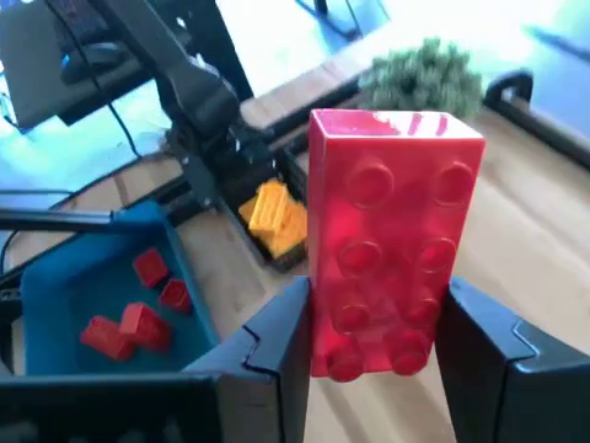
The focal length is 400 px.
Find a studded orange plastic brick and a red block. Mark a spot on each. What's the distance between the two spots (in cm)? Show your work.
Studded orange plastic brick: at (272, 191), depth ≈ 51.6 cm
Red block: at (103, 337), depth ≈ 46.1 cm
Gap in the image plane ≈ 25.7 cm
Depth gap = 51.6 - 46.1 = 5.5 cm
Straight-line distance = sqrt(gap in the image plane^2 + depth gap^2) = sqrt(25.7^2 + 5.5^2) = 26.3 cm
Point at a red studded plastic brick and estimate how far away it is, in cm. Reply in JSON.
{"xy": [144, 327], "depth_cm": 42.9}
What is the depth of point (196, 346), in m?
0.461
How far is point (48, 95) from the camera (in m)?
0.752
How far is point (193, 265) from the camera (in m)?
0.532
